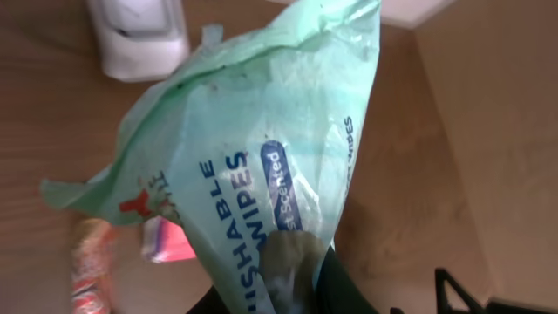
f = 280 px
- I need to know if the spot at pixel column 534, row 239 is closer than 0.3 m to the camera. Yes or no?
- no
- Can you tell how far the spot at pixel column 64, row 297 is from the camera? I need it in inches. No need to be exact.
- 11 in
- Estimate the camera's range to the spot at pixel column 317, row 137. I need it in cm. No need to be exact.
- 8 cm
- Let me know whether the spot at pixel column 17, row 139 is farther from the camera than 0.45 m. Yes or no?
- no
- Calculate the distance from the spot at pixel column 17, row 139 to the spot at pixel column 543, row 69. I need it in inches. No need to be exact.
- 39 in
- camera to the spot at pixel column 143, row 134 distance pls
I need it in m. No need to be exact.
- 0.08 m
